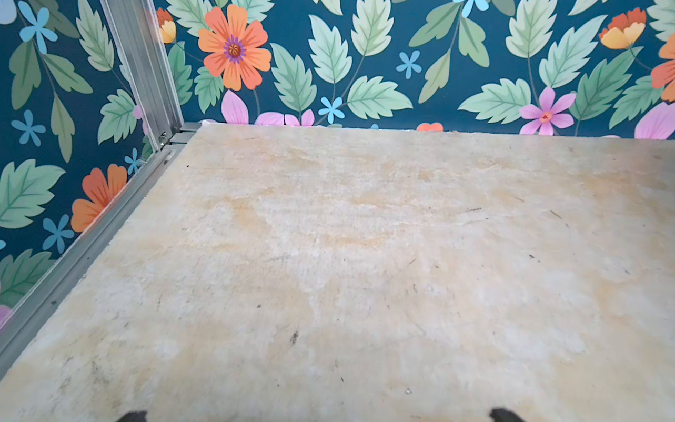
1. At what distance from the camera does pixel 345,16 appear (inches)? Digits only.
15
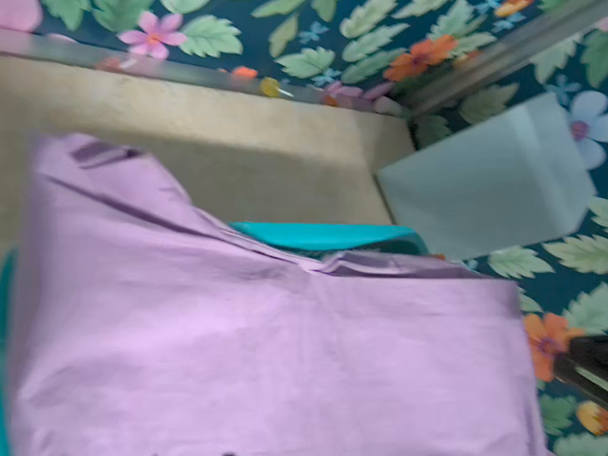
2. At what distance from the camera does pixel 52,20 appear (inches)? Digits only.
12
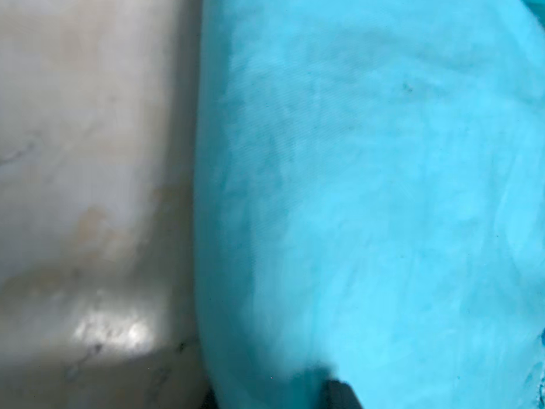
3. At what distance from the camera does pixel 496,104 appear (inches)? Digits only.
5
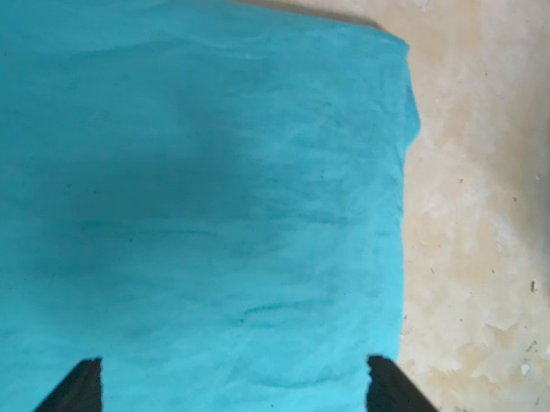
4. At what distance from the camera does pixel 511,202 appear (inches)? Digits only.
10
